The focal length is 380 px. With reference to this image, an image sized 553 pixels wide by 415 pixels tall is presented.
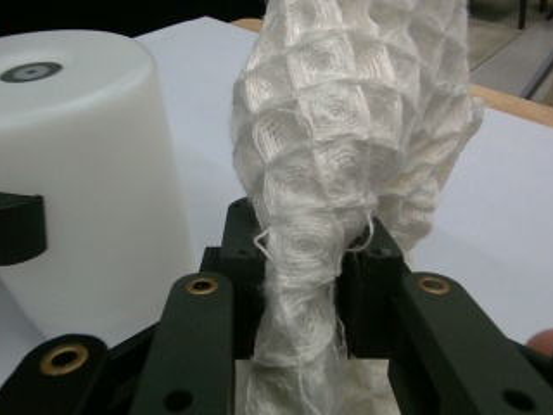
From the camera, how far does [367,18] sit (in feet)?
0.249

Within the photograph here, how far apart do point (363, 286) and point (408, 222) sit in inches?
1.45

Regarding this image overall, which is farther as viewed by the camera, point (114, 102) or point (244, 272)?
point (114, 102)

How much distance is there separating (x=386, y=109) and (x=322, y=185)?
0.020m

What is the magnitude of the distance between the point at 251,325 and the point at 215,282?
14 mm

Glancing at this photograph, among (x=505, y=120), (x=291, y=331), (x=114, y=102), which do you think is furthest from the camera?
(x=505, y=120)

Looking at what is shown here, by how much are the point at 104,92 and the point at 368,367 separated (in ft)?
0.357

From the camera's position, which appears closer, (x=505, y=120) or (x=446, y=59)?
(x=446, y=59)

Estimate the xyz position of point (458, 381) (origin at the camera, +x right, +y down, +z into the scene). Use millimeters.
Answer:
(25, 24, 52)

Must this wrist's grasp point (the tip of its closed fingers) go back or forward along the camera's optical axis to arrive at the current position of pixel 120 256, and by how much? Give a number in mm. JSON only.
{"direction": "forward", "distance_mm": 37}

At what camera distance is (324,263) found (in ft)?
0.247

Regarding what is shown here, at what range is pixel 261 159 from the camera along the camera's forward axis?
0.078 meters

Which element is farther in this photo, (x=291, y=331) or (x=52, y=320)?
(x=52, y=320)

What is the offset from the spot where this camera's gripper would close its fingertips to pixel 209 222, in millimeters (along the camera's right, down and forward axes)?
(-49, 3, 131)

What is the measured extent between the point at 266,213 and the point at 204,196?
0.190 metres

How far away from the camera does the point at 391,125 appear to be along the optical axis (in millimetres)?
75

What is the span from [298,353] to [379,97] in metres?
0.053

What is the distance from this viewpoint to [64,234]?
0.429ft

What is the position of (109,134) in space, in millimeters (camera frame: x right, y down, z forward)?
(-55, -24, 121)

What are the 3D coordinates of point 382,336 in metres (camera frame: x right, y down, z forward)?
(0.023, 0.028, 0.081)

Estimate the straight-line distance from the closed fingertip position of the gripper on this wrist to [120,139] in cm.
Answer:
6.6

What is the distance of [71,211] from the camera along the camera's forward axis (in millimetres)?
127

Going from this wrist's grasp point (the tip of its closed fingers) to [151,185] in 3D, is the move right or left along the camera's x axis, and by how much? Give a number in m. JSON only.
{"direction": "left", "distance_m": 0.055}

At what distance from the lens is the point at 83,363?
55mm

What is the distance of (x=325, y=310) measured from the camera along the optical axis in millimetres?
78

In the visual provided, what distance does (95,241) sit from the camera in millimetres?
139

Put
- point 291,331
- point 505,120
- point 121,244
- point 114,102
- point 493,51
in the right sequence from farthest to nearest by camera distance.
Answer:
point 493,51 > point 505,120 > point 121,244 > point 114,102 > point 291,331
